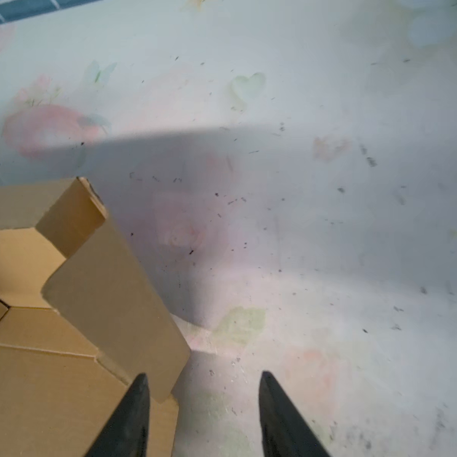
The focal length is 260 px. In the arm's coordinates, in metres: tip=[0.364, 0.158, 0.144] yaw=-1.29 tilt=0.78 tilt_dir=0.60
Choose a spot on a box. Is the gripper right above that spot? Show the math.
Box: pixel (68, 313)
Spot straight below the gripper: (244, 345)
Offset right in the picture ≈ -0.061 m
Offset up in the picture ≈ 0.025 m
Picture right, in the arm's axes = (cos(yaw), sin(yaw)) = (cos(-1.29), sin(-1.29)) = (0.277, -0.961)
Picture up, in the arm's axes = (-sin(yaw), cos(yaw)) = (0.961, 0.277)
Move = offset right × picture right + offset up × picture up = -0.061 × (0.277, -0.961) + 0.025 × (0.961, 0.277) = (0.007, 0.066) m
Goal = tip + move = (0.364, 0.158) + (0.007, 0.066) = (0.371, 0.224) m
Length of the move = √(0.007² + 0.066²) = 0.066 m
Lined up (within 0.02 m)? 0.066 ≥ 0.02, so no
